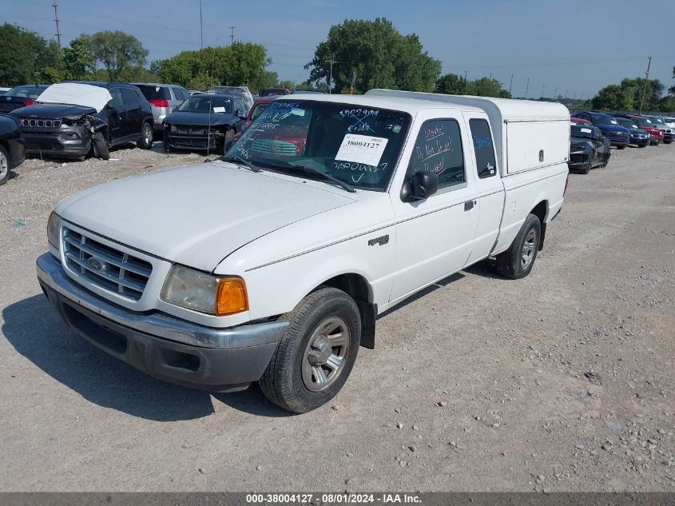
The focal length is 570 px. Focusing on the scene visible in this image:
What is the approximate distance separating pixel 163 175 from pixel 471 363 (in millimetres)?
2813

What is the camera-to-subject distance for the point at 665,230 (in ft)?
32.6

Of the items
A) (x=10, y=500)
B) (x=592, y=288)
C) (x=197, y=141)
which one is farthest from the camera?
(x=197, y=141)

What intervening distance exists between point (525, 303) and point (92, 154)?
1084 centimetres

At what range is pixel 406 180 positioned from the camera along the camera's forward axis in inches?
162

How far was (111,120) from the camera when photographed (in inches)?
527

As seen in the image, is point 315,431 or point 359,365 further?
point 359,365

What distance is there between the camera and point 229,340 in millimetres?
3016

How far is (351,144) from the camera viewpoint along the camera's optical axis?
4.29 m

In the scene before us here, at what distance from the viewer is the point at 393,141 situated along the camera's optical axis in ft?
13.8

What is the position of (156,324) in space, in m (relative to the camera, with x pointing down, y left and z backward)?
(0.38, 0.96, -3.04)

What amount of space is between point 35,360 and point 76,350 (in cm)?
27

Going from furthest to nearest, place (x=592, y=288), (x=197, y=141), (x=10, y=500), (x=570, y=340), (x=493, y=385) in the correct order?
(x=197, y=141) → (x=592, y=288) → (x=570, y=340) → (x=493, y=385) → (x=10, y=500)

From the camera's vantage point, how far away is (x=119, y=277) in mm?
3225

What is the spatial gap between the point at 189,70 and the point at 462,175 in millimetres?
80043

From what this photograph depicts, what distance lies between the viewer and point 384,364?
4430mm

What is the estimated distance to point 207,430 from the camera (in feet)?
11.3

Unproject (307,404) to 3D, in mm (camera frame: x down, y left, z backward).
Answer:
(957, 186, -3594)

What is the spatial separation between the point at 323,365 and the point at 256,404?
510 mm

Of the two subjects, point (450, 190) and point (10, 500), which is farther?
point (450, 190)

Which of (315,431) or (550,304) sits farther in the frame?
(550,304)

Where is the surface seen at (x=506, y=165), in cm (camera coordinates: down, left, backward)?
(-85, -162, -550)

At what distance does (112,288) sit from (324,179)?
5.37ft
